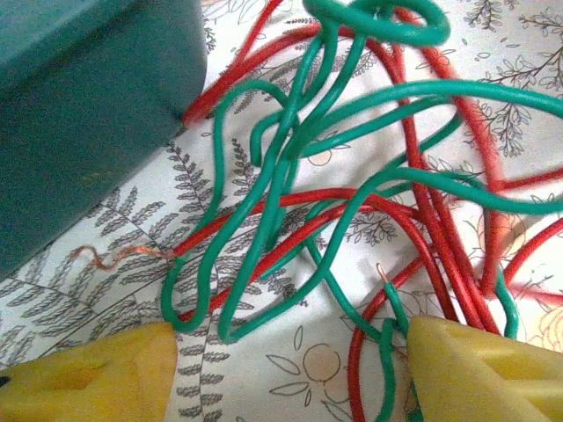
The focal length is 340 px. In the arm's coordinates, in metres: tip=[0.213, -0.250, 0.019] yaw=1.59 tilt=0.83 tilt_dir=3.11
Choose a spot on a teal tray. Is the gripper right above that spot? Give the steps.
Teal tray: at (79, 113)
Where the gripper would land: (289, 337)
Error right in the image ~ -0.046 m
Error up in the image ~ 0.044 m
Image right, in the arm's axes = (cos(yaw), sin(yaw)) = (cos(1.59), sin(1.59)) = (-0.019, 1.000)
Image up, in the arm's axes = (-sin(yaw), cos(yaw)) = (-1.000, -0.019)
Move = error right * image right + error up * image up = -0.046 * (-0.019, 1.000) + 0.044 * (-1.000, -0.019) = (-0.043, -0.047) m
Target = tip + move = (0.213, -0.250) + (-0.043, -0.047) = (0.170, -0.297) m
Distance to move = sqrt((-0.043)**2 + (-0.047)**2) = 0.064 m
Lined up (within 0.02 m)? 0.064 >= 0.02, so no
